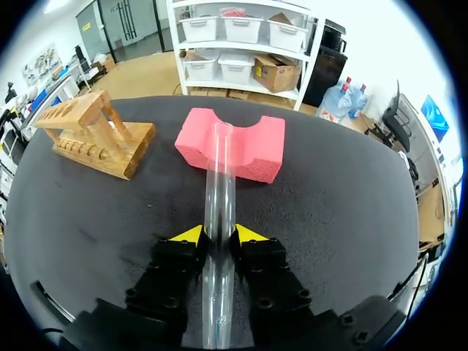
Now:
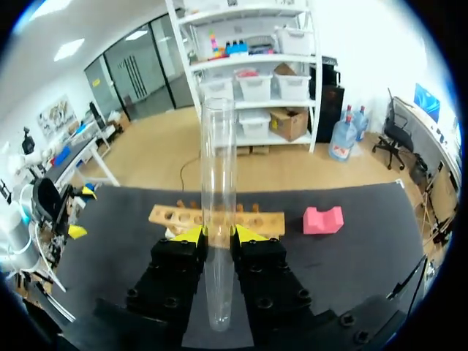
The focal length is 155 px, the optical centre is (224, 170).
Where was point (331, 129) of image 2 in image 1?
[323, 92]
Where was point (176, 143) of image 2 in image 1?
[154, 83]
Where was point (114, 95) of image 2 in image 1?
[103, 38]
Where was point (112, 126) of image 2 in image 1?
[95, 68]
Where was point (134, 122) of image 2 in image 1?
[119, 64]
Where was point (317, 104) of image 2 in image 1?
[311, 61]
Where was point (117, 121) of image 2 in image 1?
[102, 63]
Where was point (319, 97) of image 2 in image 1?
[314, 55]
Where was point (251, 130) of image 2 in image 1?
[230, 72]
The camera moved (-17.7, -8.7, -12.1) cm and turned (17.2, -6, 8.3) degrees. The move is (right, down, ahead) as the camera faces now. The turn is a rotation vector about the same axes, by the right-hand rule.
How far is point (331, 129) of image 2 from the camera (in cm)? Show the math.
Same point in image 1: (323, 92)
Lens distortion: too large to triangulate
Estimated depth: about 140.0 cm
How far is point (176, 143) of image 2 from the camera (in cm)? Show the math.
Same point in image 1: (154, 83)
Lens distortion: too large to triangulate
Estimated depth: about 215.5 cm
